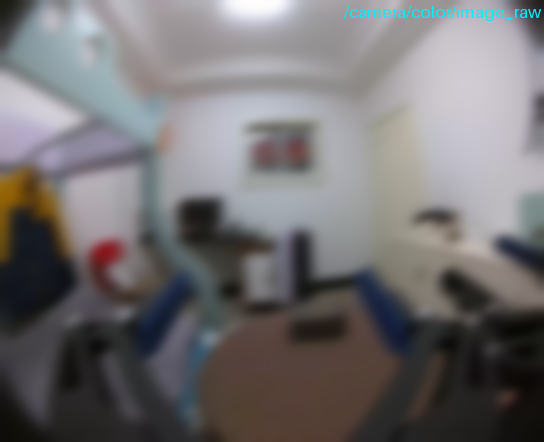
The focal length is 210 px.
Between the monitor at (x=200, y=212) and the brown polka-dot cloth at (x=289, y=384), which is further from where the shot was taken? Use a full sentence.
Between the monitor at (x=200, y=212) and the brown polka-dot cloth at (x=289, y=384), the one that lies farther from the camera is the monitor.

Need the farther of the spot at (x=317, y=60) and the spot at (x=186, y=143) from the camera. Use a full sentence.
Ranking the spot at (x=317, y=60) and the spot at (x=186, y=143) by depth, the farther comes out as the spot at (x=186, y=143).

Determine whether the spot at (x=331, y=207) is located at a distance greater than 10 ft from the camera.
Nope.

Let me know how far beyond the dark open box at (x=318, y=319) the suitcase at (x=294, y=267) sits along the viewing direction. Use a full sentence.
The suitcase at (x=294, y=267) is more remote from the camera than the dark open box at (x=318, y=319) by 4.8 ft.

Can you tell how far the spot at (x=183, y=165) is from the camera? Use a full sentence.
From the viewpoint of this photo, the spot at (x=183, y=165) is 7.6 ft away.

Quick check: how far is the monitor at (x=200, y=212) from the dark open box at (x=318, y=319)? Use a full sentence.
The direct distance between the monitor at (x=200, y=212) and the dark open box at (x=318, y=319) works out to 6.6 ft.

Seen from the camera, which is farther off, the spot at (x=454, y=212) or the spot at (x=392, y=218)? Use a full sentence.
Between the spot at (x=454, y=212) and the spot at (x=392, y=218), the object deeper in the scene is the spot at (x=392, y=218).

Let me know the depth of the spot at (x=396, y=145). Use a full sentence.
As far as I can tell, the spot at (x=396, y=145) is 6.3 ft from the camera.

